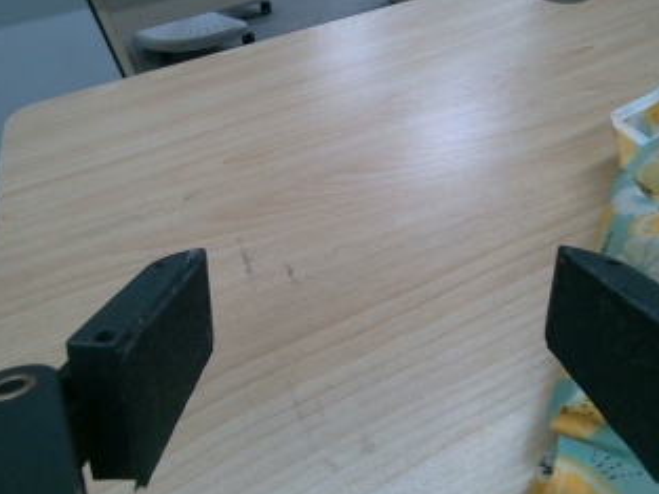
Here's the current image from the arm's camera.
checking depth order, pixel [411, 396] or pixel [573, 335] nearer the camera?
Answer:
Pixel [573, 335] is nearer.
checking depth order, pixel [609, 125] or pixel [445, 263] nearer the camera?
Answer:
Pixel [445, 263] is nearer.
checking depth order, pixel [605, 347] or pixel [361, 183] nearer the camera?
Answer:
Pixel [605, 347] is nearer.
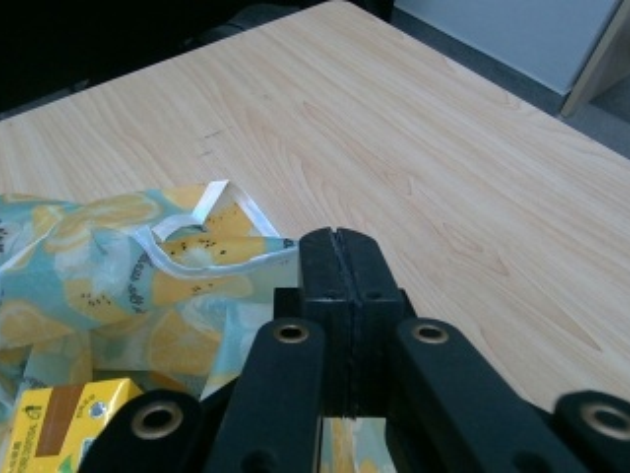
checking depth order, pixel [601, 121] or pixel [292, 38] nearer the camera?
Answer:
Pixel [292, 38] is nearer.
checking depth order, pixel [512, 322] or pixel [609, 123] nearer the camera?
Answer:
Pixel [512, 322] is nearer.
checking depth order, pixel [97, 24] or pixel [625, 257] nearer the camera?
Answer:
Pixel [625, 257] is nearer.
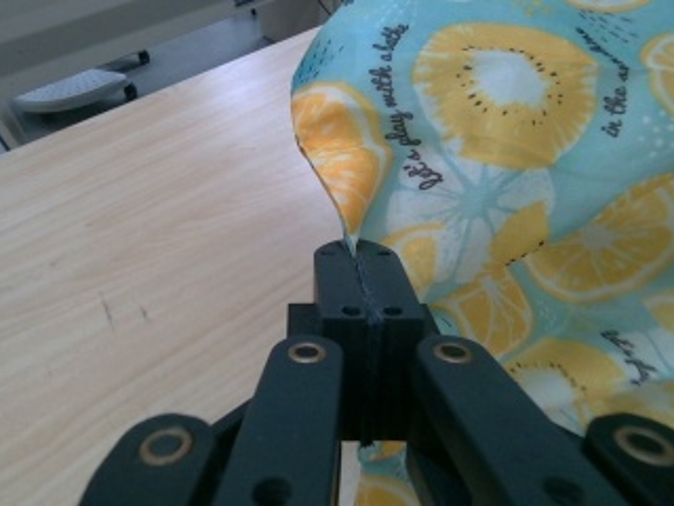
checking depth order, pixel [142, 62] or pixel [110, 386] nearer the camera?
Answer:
Pixel [110, 386] is nearer.
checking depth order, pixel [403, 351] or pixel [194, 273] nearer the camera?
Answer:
Pixel [403, 351] is nearer.
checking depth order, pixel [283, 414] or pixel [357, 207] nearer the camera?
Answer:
Pixel [283, 414] is nearer.
